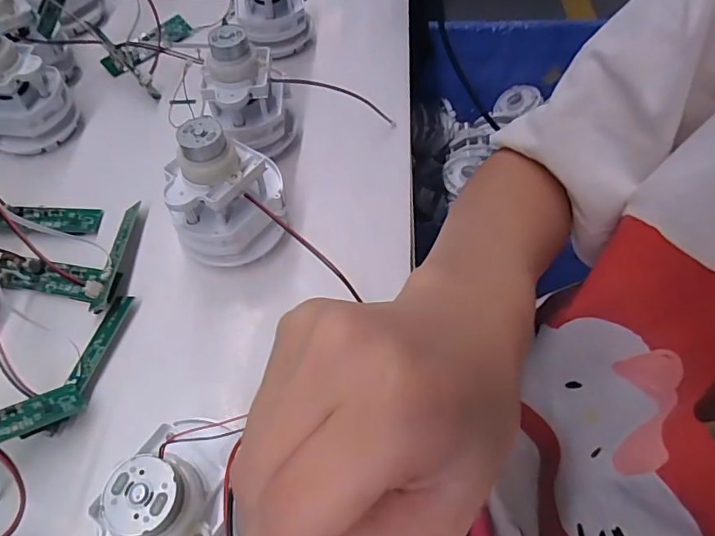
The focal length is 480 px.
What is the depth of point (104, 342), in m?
0.271
